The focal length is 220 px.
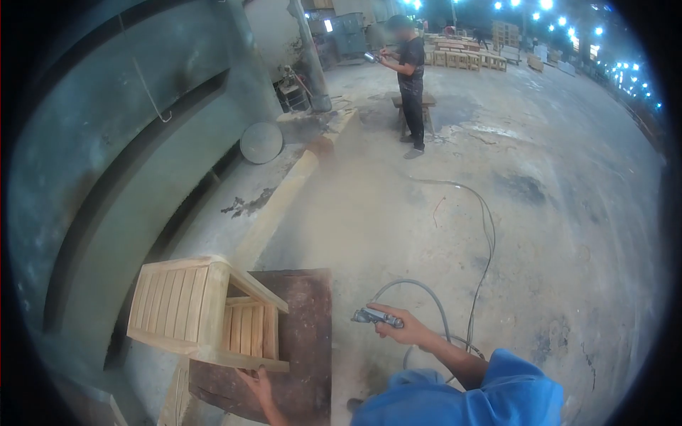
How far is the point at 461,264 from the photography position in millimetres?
1434

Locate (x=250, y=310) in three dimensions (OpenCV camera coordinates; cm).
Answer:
(-37.1, 38.4, 75.4)

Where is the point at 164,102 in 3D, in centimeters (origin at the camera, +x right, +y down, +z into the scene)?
(-165.7, -103.4, 129.3)

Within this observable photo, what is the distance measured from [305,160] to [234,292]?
1.227 m

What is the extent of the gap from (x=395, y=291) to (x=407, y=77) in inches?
73.94

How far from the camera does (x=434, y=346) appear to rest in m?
0.357

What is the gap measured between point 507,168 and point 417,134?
3.795 feet

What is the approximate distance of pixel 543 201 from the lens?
1.509 meters

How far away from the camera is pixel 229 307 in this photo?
782 millimetres

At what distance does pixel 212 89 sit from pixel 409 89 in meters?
2.244

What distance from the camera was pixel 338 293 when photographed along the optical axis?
152.2 centimetres

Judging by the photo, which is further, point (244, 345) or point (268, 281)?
point (268, 281)

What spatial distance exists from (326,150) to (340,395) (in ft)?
6.508

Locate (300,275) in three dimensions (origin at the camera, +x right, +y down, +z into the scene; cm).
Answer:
(-19.9, 27.9, 95.9)

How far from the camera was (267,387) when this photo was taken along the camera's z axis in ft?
1.318

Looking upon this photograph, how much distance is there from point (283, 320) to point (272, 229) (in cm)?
77.0

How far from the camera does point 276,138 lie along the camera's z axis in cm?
283.2

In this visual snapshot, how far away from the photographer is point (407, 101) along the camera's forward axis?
195.0 centimetres

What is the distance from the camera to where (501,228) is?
148.7 cm
